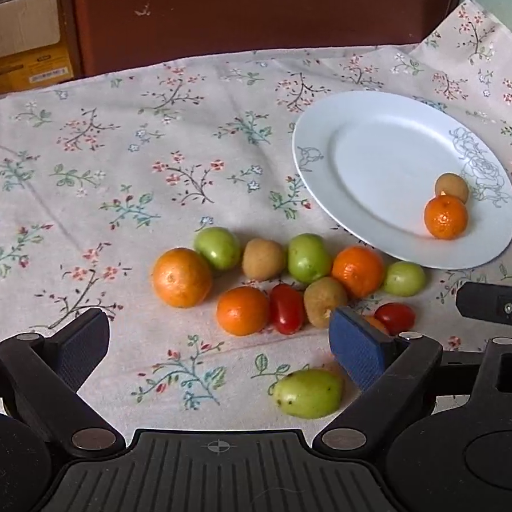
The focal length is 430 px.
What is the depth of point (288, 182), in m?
0.33
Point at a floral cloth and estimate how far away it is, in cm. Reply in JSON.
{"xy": [64, 189], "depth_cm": 31.3}
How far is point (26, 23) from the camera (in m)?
0.45
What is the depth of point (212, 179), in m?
0.32
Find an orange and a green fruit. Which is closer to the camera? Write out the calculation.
Orange: at (182, 277), depth: about 23.7 cm
Green fruit: at (306, 393), depth: about 19.7 cm
Compare the depths: 19.7 < 23.7
Answer: green fruit
